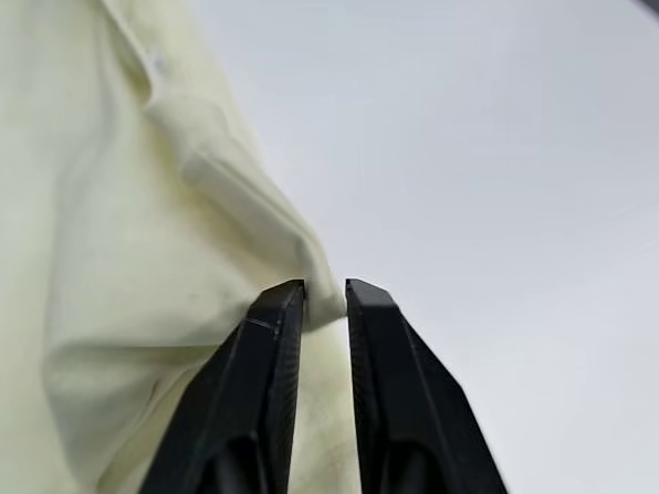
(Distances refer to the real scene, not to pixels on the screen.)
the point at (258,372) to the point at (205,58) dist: 169 mm
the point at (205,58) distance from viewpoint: 172 mm
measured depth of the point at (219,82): 170 mm
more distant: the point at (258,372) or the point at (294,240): the point at (294,240)
